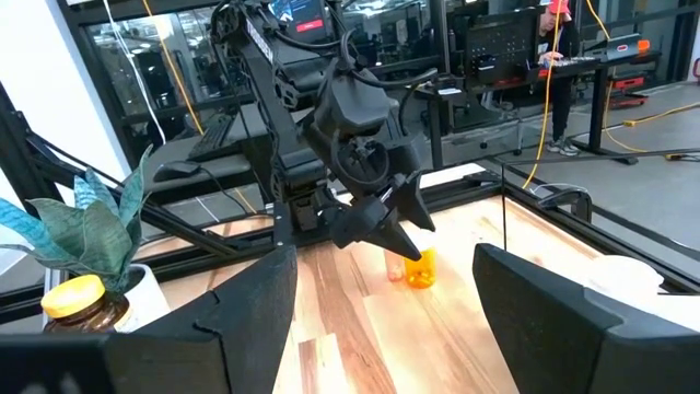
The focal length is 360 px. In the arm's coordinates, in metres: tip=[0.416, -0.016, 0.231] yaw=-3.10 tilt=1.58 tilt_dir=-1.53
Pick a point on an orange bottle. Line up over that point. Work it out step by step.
Orange bottle: pixel (419, 268)
Going straight down, the gripper lands: below the image
Offset right in the image ≈ 0.037 m
Offset up in the image ≈ 0.290 m
Image right, in the arm's axes = (cos(yaw), sin(yaw)) = (cos(-3.10), sin(-3.10)) = (-0.999, -0.042)
Image up, in the arm's axes = (-sin(yaw), cos(yaw)) = (0.042, -0.999)
Move = offset right × image right + offset up × image up = 0.037 × (-0.999, -0.042) + 0.290 × (0.042, -0.999) = (-0.025, -0.291) m
Target = tip + move = (0.416, -0.016) + (-0.025, -0.291) = (0.391, -0.307) m
Length of the move = √((-0.025)² + (-0.291)²) = 0.292 m
Lined up to begin with (within 0.02 m)? 0.292 ≥ 0.02, so no
